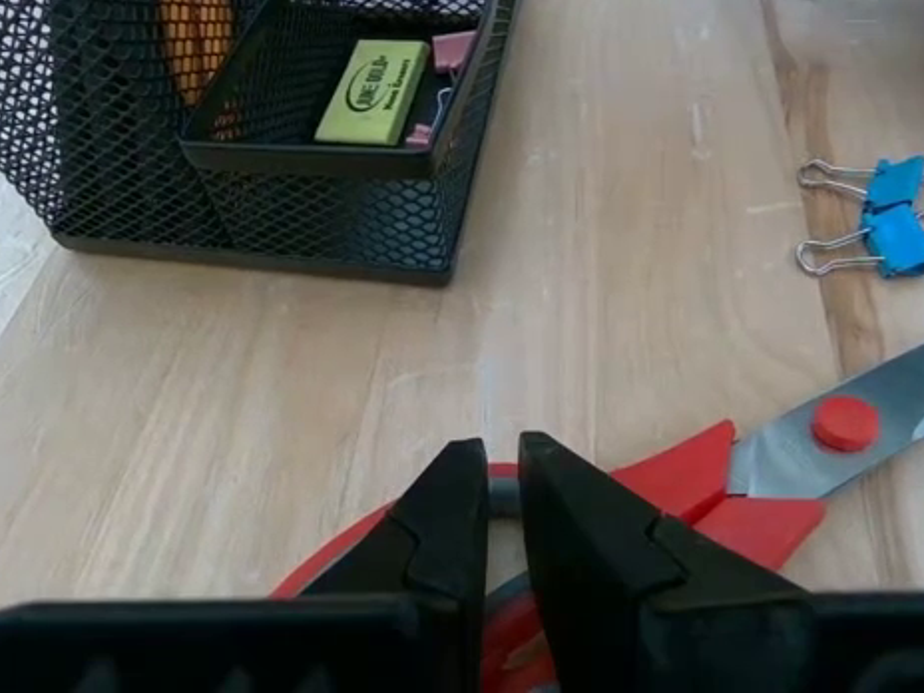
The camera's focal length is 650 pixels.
If a caption for this image read 'the red-handled steel scissors is on the right, the yellow-green eraser is on the left', would the caption contain an error?
=> no
If an outpainting tool extended the scene outward past the red-handled steel scissors, away from the yellow-green eraser, which border would grow, left or right?
=> right
In image coordinates where y increases downward, which object has the bigger y value: the yellow-green eraser or the red-handled steel scissors?
=> the red-handled steel scissors
